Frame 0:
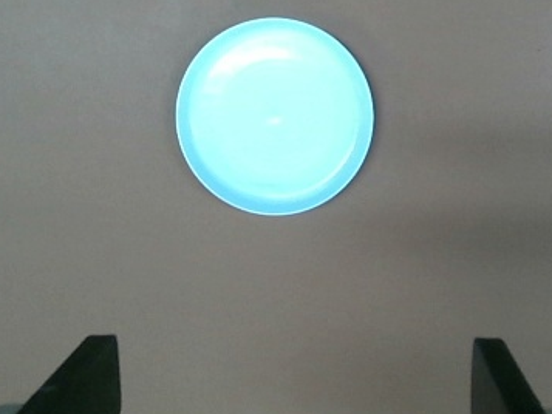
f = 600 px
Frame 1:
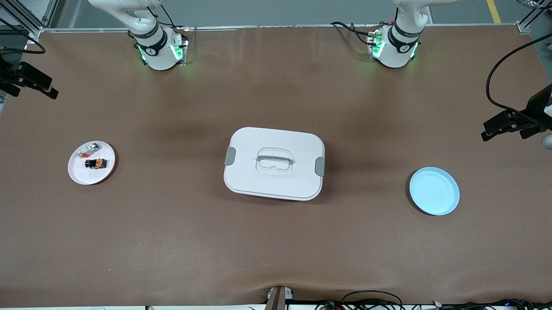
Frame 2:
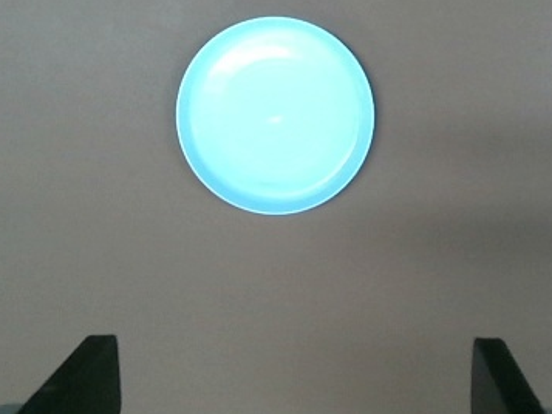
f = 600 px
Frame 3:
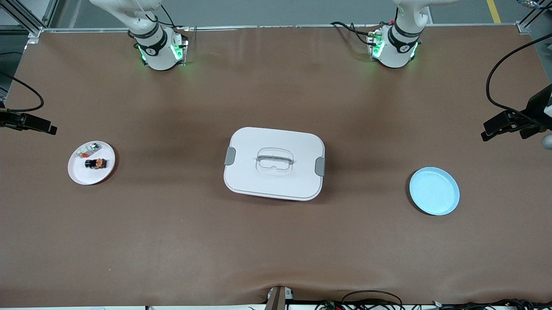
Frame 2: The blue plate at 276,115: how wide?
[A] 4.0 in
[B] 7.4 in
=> B
